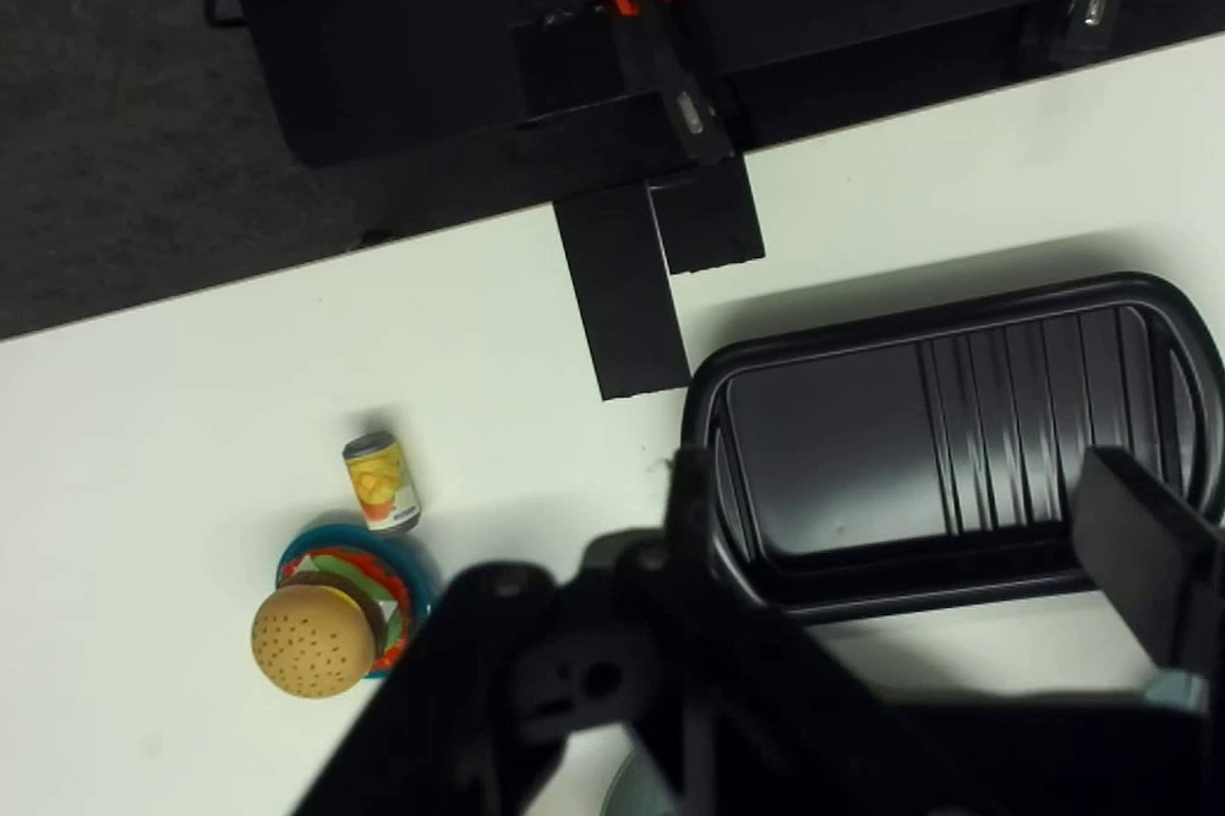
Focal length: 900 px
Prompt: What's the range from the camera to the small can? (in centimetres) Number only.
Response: 49.5

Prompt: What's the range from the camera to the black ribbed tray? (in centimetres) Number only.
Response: 47.2

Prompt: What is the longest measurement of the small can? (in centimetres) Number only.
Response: 5.8

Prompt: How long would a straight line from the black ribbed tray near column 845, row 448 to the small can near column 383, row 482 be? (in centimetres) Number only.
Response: 25.3

